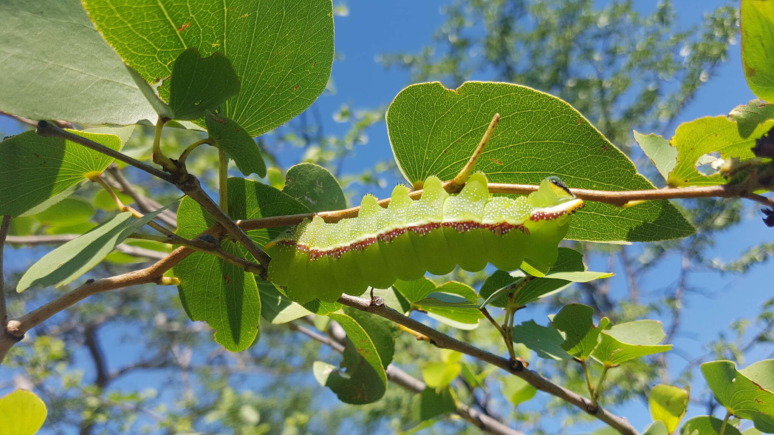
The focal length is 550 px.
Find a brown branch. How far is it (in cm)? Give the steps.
Pixel: (494, 360)
Edge pixels: (343, 295), (638, 432)
Apparent span = sqrt((638 - 343)**2 + (432 - 295)**2) = 325 px
Real span ~ 8.2 cm
Depth = focal length * real span / apparent span = 550 * 8.2 / 325 = 13.9 cm
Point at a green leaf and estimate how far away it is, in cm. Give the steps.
Pixel: (524, 151)
Edge pixels: (394, 101), (694, 230)
Apparent span = sqrt((694 - 394)**2 + (230 - 101)**2) = 327 px
Real span ~ 6.9 cm
Depth = focal length * real span / apparent span = 550 * 6.9 / 327 = 11.6 cm
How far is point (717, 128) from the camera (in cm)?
11.5
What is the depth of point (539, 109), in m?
0.11
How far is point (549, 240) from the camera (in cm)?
9.8
